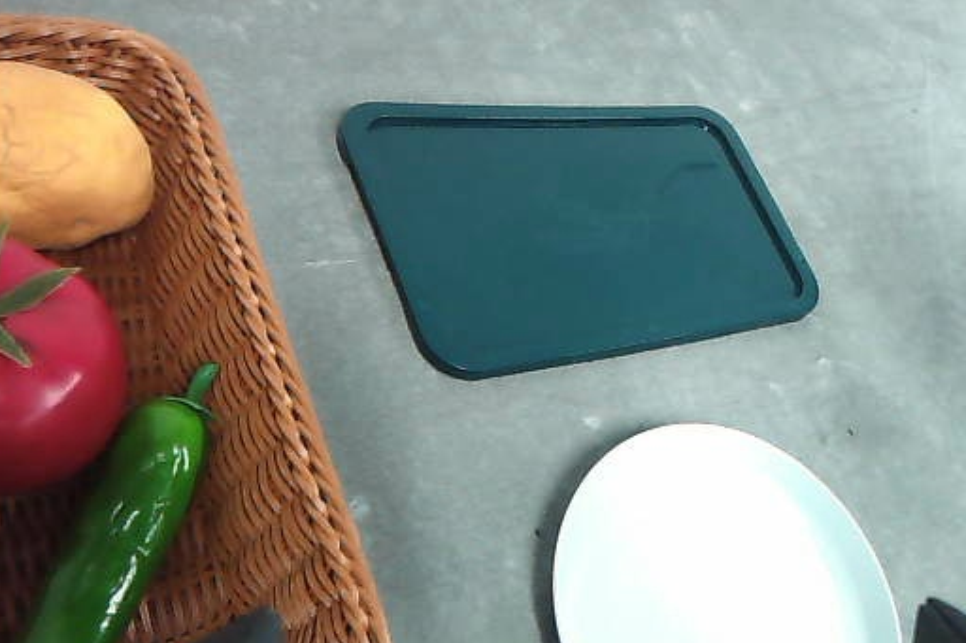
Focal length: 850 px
Cropping in from just one edge, from which edge, bottom or top, would the orange-yellow fruit at pixel (70,161) survive longer than the red tomato at pixel (53,412)?
=> bottom
If you slide a card upward over the picture from the bottom, which of the orange-yellow fruit at pixel (70,161) or the red tomato at pixel (53,412) disappears later?
=> the orange-yellow fruit
To approach the brown wicker basket at pixel (268,538), should a gripper at the image's centre head right or left in the picture?
=> left
